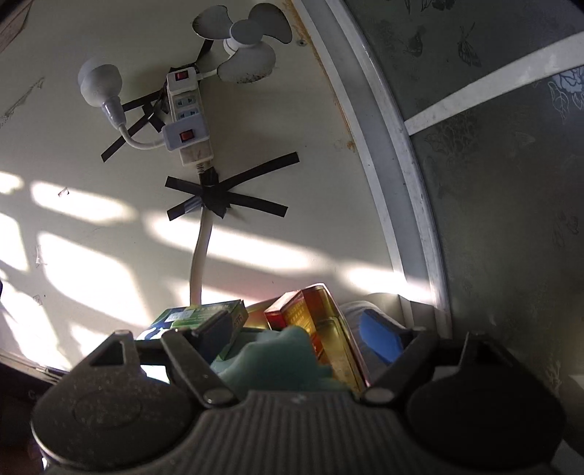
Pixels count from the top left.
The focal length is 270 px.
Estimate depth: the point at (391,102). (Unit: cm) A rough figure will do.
34
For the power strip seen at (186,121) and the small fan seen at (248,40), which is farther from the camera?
power strip
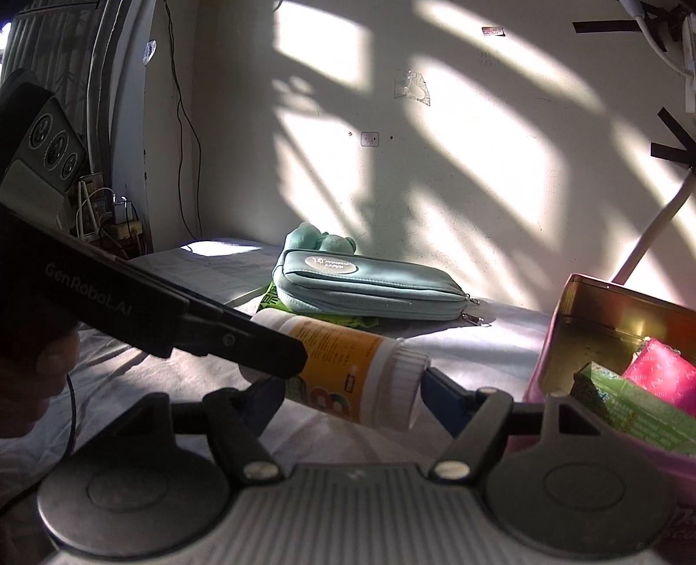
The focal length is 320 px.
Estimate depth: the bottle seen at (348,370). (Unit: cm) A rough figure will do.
14
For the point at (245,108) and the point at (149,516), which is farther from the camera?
point at (245,108)
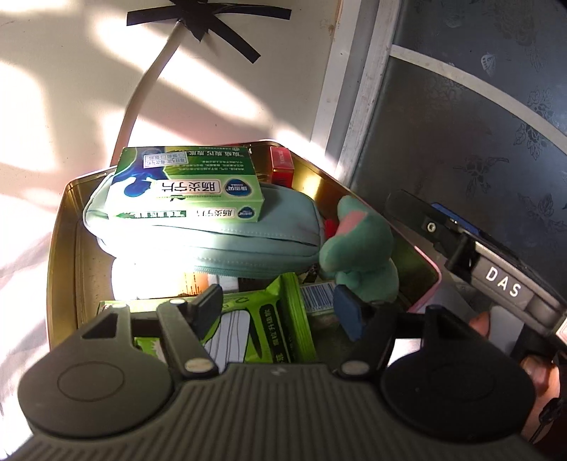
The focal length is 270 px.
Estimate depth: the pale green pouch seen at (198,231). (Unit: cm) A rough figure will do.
20
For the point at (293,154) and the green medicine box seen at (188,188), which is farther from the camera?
point at (293,154)
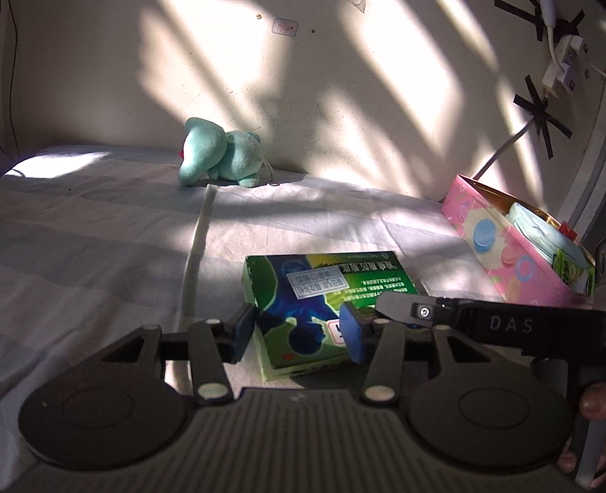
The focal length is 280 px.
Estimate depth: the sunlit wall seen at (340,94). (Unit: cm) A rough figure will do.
37
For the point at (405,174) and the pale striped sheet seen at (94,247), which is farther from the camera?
point at (405,174)
